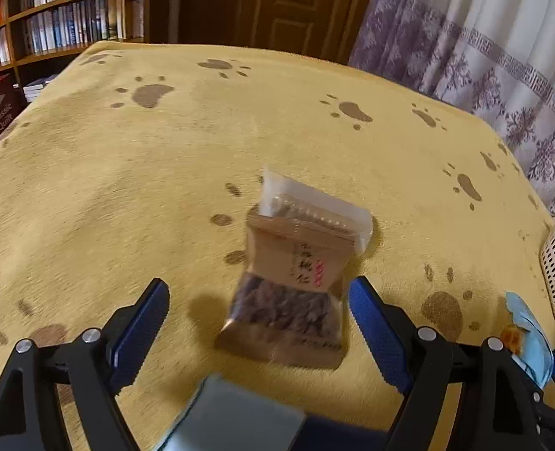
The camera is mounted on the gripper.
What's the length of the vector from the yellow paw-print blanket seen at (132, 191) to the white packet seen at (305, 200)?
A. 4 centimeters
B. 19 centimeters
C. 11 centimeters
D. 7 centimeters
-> C.
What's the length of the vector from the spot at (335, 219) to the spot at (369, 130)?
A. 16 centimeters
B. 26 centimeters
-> A.
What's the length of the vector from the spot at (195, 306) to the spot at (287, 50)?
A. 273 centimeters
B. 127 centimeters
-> B.
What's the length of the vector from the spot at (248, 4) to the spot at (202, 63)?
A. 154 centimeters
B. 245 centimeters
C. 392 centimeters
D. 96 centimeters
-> D.
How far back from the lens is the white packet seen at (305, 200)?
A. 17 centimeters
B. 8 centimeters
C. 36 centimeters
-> A.
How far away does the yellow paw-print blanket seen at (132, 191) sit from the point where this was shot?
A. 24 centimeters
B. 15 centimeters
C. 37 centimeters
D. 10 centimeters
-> B.
